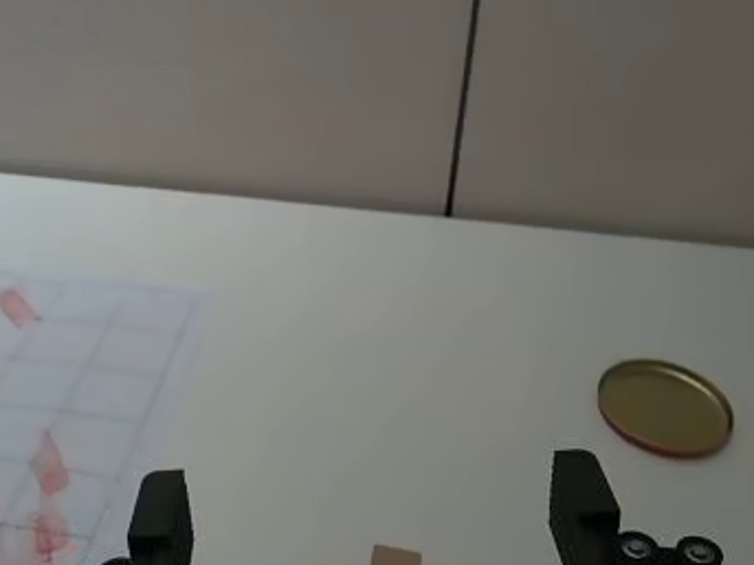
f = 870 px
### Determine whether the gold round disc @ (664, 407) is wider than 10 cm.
no

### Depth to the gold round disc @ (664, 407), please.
43.6 cm

